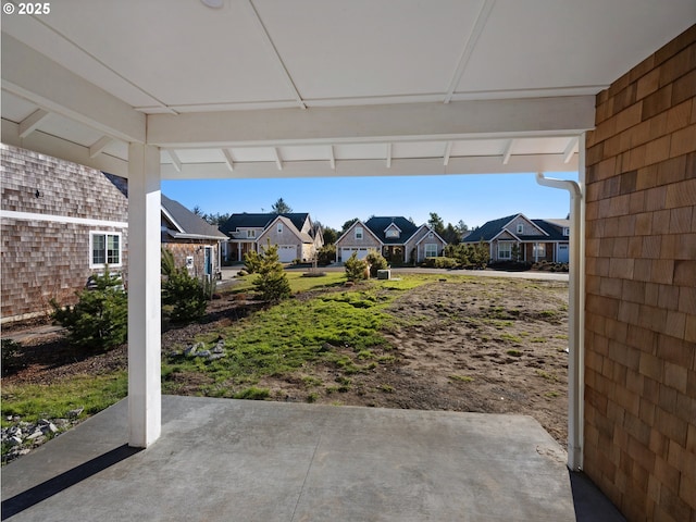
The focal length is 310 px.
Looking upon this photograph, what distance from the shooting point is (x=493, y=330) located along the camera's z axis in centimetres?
454

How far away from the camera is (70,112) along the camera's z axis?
72.4 inches

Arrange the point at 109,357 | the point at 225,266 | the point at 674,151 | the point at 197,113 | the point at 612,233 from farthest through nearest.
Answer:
the point at 225,266
the point at 109,357
the point at 197,113
the point at 612,233
the point at 674,151

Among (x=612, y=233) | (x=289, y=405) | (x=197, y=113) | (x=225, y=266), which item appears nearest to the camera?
(x=612, y=233)

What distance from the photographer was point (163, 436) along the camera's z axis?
8.52ft

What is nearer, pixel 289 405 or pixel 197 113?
pixel 197 113

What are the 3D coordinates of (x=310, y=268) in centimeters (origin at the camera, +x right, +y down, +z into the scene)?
(-65, 12, 542)

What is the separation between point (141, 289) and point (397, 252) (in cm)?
401

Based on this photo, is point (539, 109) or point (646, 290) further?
point (539, 109)

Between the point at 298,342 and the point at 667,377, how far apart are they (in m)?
3.99

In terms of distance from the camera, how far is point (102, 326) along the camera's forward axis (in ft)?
13.7

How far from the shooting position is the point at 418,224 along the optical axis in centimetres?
523

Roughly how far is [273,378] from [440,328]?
8.24 feet

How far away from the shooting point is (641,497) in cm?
164

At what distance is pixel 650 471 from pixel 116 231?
6.14 meters

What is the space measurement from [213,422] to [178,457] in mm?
525

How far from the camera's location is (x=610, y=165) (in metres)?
1.95

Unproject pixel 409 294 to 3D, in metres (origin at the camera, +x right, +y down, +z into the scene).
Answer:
(1.00, 0.54, 5.10)

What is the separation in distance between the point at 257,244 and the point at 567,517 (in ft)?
15.8

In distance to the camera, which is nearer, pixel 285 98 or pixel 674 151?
pixel 674 151

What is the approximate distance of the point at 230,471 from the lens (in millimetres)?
2176

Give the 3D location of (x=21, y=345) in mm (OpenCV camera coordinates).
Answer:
(-3833, 989, 3678)

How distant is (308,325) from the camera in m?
4.89
